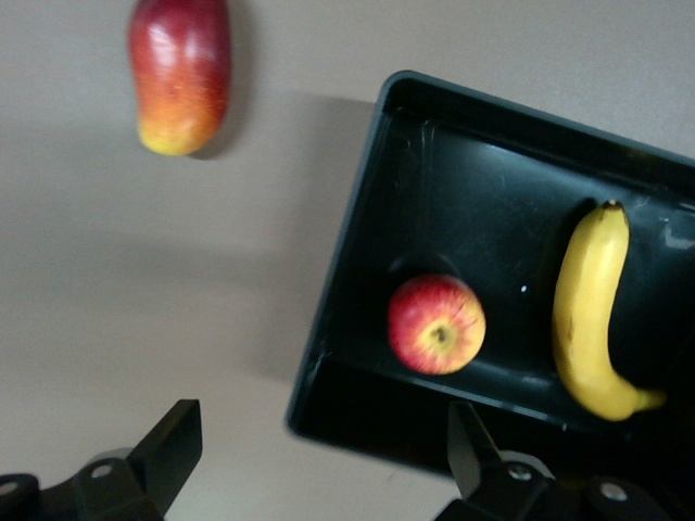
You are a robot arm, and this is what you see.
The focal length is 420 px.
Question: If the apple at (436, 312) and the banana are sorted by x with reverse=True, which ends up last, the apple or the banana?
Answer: the apple

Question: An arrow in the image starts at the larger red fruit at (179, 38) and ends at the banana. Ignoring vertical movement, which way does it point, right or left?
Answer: right

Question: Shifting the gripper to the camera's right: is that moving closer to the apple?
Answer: yes

